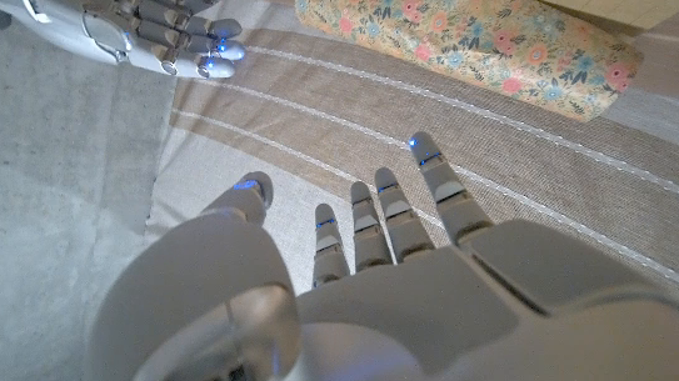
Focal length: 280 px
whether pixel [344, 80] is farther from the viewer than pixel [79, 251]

Nope.

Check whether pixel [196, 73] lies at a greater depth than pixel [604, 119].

Nope.

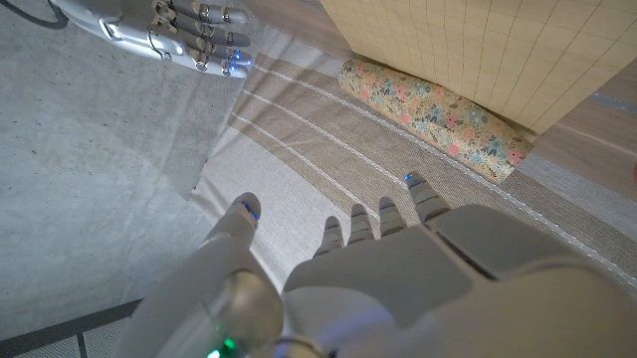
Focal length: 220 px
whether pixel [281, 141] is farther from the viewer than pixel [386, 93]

Yep.

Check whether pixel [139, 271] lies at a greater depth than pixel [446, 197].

Yep.

